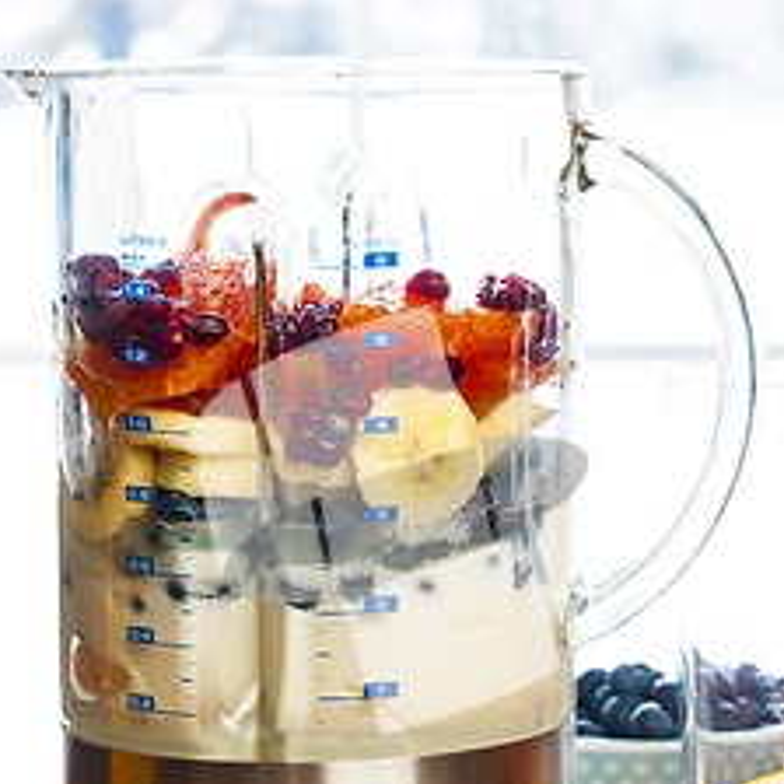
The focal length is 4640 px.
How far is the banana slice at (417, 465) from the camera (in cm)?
114.1
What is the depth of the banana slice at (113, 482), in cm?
115.8
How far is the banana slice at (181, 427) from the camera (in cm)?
114.0
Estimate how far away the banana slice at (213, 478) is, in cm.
114.0
